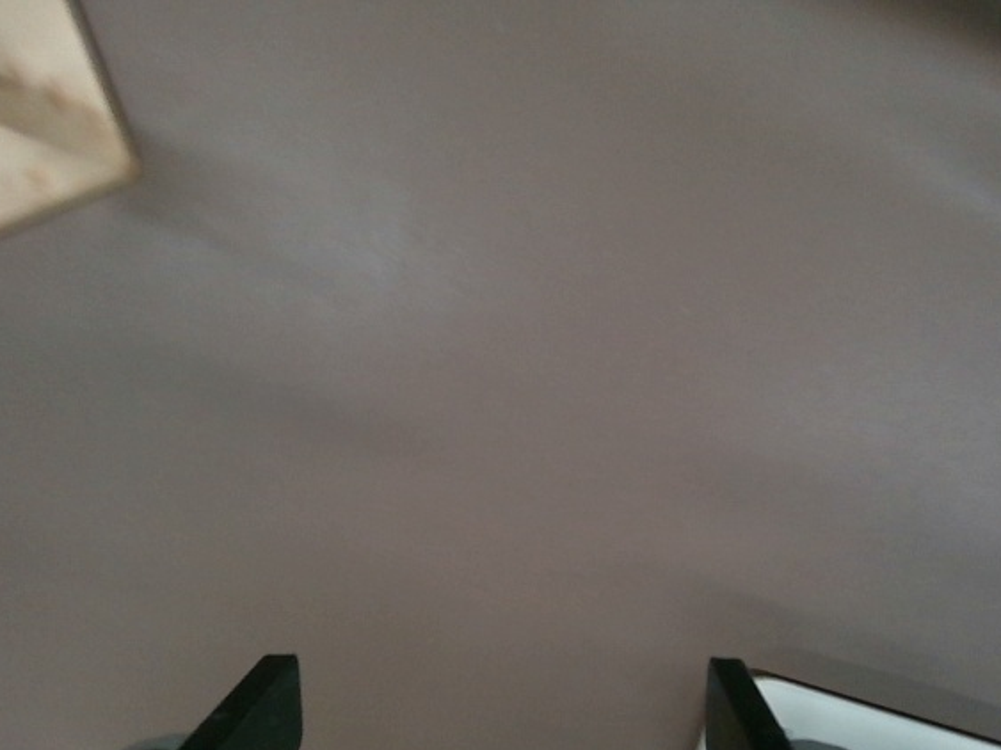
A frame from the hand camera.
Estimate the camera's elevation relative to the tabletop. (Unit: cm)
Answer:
45.2
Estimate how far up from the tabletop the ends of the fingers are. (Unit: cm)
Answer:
29.6
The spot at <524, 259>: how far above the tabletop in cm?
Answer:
0.0
